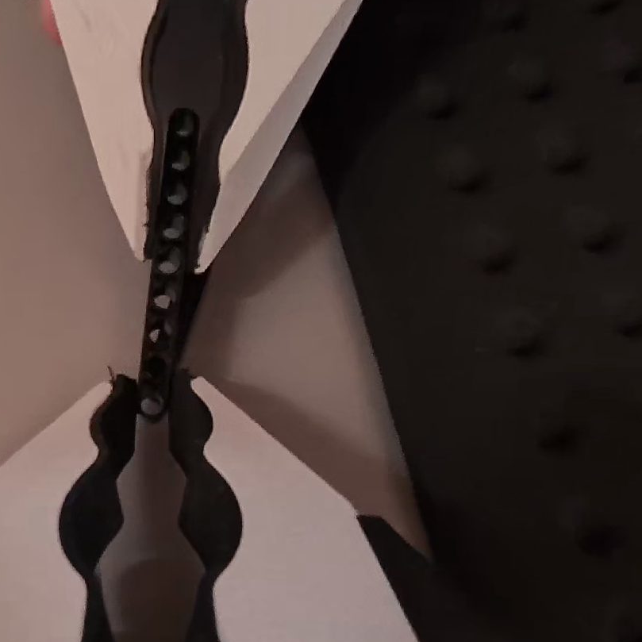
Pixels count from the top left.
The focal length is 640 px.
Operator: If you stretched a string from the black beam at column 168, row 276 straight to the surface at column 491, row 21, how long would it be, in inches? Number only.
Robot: 4.3
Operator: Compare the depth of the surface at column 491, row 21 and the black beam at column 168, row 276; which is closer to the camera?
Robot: black beam at column 168, row 276
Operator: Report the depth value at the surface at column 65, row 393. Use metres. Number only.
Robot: 0.153
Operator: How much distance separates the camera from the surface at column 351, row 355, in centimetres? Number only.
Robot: 17.2
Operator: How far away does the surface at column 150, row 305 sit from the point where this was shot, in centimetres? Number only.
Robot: 14.2
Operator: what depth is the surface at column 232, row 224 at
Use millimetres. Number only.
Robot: 147
